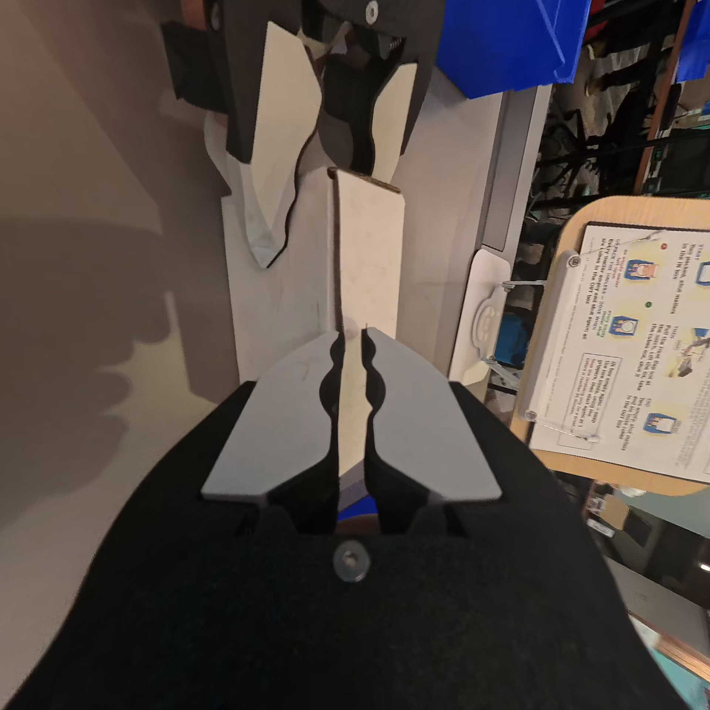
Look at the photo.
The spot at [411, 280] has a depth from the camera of 35.3 centimeters.
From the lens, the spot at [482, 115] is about 37.7 centimeters away.
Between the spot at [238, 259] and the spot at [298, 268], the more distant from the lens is the spot at [238, 259].
